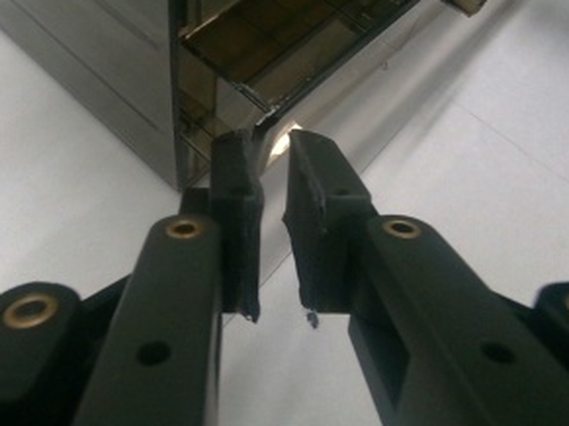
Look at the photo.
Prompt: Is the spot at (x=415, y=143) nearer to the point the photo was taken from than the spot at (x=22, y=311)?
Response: No

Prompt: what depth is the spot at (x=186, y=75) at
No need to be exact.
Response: The camera is 10cm from the spot at (x=186, y=75).

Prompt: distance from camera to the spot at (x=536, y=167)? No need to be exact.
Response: Approximately 19cm.

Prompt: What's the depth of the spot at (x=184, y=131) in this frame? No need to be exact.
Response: It's 12cm away.

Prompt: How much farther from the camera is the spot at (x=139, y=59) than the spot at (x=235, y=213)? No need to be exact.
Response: It's 2cm deeper.

